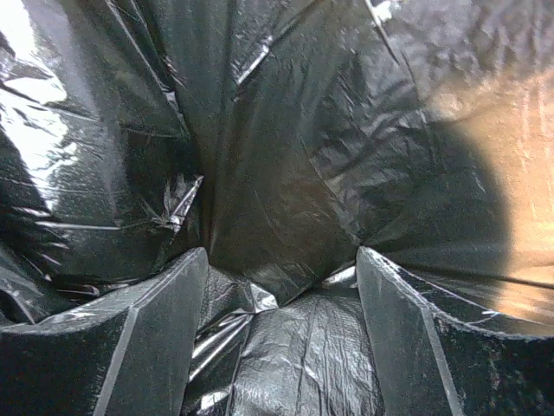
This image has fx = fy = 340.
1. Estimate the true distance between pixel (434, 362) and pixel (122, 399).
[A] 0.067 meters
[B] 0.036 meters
[A]
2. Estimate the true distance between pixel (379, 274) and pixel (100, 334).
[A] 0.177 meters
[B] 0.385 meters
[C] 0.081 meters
[C]
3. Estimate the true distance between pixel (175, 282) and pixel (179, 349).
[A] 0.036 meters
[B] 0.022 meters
[B]
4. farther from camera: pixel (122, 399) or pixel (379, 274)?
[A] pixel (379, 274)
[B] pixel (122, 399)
[A]
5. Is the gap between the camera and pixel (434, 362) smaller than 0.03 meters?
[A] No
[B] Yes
[A]
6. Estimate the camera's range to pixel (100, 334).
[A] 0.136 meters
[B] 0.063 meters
[B]
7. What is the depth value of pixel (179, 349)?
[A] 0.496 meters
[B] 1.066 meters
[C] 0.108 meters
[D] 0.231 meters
[C]
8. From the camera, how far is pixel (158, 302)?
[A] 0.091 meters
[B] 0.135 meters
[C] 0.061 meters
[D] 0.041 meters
[A]
